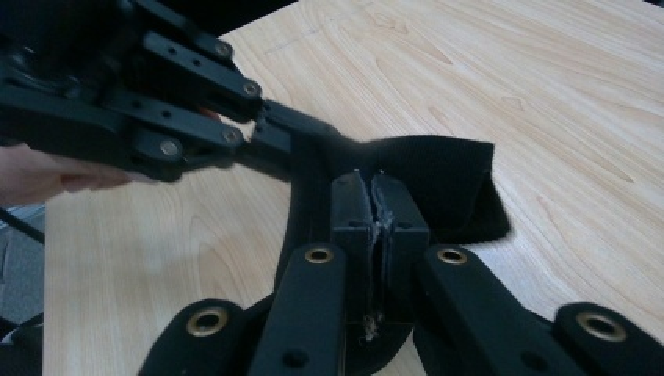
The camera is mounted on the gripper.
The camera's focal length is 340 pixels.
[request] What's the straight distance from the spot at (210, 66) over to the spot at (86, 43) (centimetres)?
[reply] Roughly 4.1 centimetres.
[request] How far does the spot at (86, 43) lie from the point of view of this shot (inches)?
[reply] 4.6 inches, roughly.
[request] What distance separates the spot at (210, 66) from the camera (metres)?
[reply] I'd estimate 0.138 metres.
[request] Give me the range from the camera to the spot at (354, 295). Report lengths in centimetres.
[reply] Its depth is about 7.8 centimetres.
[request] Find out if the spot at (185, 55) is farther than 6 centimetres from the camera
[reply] Yep
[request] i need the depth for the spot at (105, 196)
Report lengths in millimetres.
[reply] That's 310 millimetres.
